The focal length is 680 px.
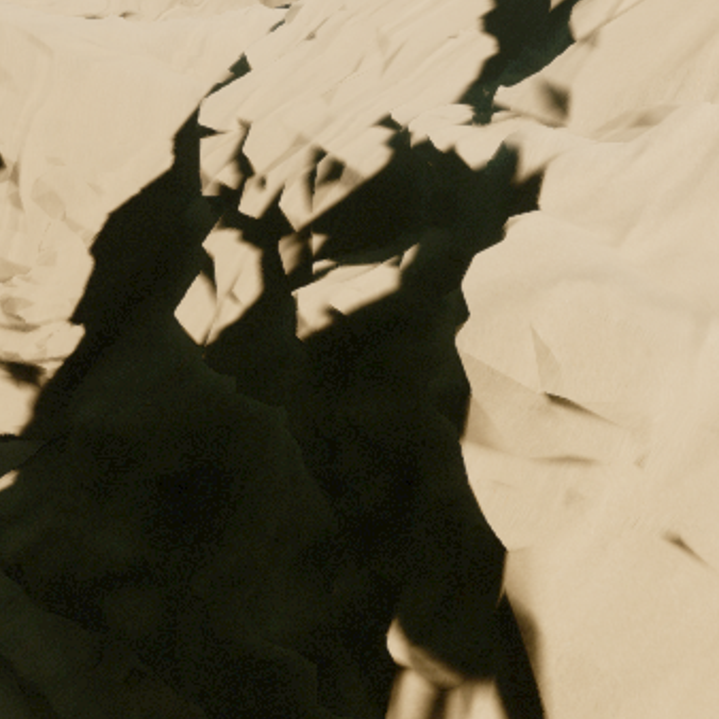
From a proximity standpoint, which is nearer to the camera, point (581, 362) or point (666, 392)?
point (581, 362)

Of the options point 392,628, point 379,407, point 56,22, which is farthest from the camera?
point 56,22

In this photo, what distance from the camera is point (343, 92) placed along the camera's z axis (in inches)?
571

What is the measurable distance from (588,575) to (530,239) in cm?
290

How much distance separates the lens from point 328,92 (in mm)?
14931

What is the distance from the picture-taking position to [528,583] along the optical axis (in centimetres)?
602

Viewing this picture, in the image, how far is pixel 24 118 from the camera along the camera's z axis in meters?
18.1

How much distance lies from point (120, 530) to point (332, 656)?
36.6 ft

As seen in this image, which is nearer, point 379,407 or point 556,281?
point 556,281

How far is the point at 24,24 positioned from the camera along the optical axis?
17.8 meters

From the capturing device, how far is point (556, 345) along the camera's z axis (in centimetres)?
525

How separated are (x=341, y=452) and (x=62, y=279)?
14221mm

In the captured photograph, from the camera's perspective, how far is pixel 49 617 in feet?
71.1

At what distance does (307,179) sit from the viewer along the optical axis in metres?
12.6

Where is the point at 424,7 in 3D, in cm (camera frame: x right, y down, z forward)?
(144, -820, 1643)

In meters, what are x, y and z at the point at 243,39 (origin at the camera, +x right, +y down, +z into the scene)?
(-3.83, -10.33, 22.20)

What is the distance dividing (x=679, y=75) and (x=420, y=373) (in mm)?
5208

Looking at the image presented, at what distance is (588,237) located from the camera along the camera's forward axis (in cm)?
667

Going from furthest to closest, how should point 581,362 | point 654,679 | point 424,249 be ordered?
1. point 424,249
2. point 654,679
3. point 581,362

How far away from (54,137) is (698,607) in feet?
61.4

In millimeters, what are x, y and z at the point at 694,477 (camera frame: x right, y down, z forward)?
(3069, 1106, 6557)

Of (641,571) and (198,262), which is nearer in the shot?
(641,571)

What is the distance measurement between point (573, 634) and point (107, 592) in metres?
14.9
